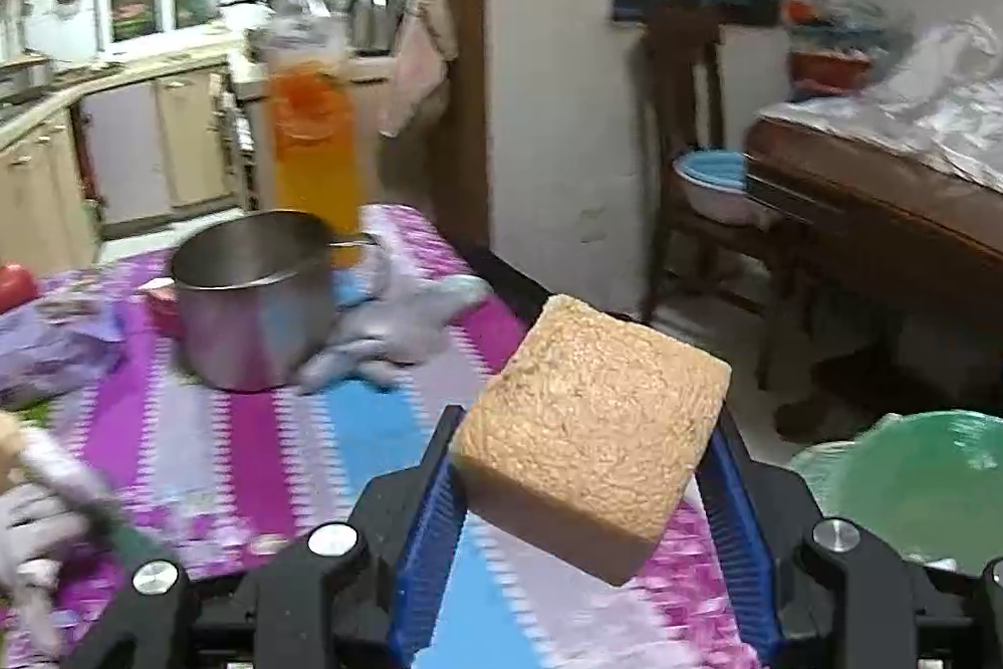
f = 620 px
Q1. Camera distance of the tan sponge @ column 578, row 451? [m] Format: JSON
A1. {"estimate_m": 0.10}

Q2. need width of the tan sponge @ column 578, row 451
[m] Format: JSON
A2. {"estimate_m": 0.04}

